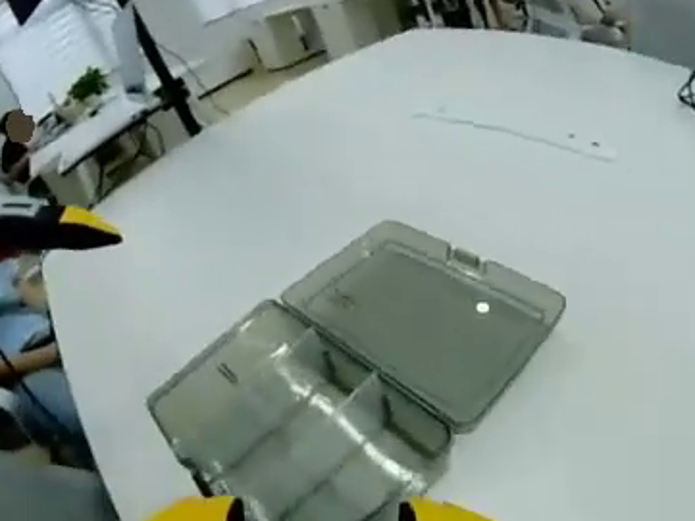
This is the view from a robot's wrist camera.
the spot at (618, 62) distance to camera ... 64.2 centimeters.
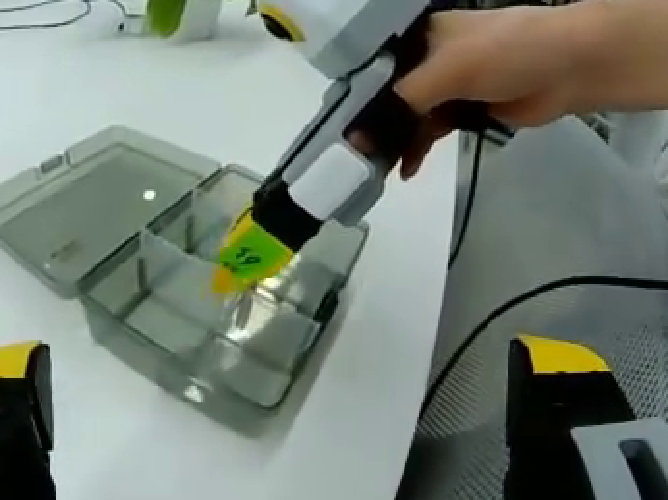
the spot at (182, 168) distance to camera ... 29.9 centimeters.
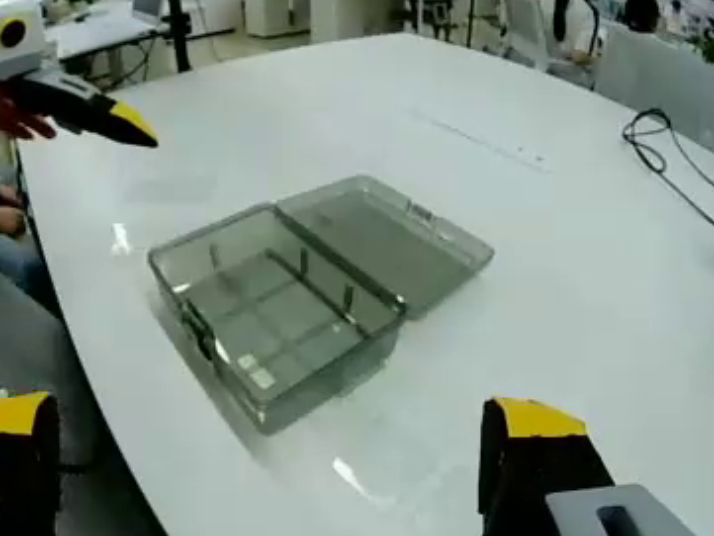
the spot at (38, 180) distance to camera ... 43.3 centimeters.
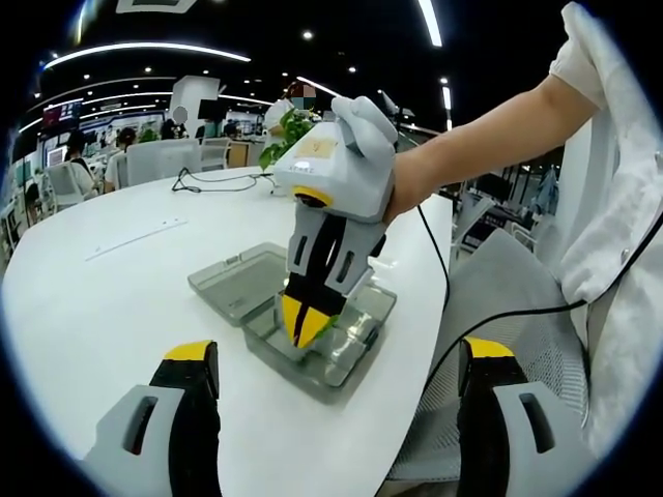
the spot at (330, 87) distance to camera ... 417.3 centimeters.
